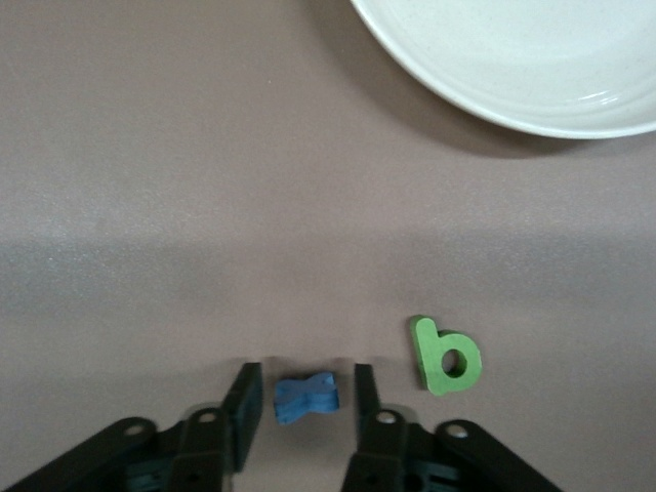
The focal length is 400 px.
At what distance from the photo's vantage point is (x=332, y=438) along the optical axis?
16.6cm

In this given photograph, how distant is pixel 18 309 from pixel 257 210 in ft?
0.343

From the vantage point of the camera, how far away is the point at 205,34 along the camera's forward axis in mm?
163

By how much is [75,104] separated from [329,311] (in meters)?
0.134

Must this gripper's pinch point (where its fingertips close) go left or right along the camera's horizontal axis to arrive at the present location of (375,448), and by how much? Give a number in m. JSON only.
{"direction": "right", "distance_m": 0.021}

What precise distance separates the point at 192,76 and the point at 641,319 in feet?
0.717

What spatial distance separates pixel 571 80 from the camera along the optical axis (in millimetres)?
168

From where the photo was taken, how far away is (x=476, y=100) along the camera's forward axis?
0.148m

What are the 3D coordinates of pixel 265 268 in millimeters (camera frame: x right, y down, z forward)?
(-27, 7, 164)

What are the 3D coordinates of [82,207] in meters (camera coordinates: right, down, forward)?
(-0.101, -0.018, 0.161)

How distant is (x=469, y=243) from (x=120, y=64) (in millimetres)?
163

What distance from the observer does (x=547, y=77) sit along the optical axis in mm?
168

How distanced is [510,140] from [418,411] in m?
0.122

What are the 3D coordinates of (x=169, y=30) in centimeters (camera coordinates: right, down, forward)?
(-6.7, -9.1, 16.3)

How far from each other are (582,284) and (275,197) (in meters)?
0.137

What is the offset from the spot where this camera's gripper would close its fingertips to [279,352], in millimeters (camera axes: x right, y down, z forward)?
(-11, -20, 0)

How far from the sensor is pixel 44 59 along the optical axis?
160 millimetres

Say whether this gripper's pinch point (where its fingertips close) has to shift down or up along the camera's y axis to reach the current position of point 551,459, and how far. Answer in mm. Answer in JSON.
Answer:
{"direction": "down", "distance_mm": 28}

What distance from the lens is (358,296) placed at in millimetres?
166

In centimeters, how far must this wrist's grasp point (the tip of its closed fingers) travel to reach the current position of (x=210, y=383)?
4.0

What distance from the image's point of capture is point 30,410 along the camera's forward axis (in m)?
0.160

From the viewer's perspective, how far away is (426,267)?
168mm
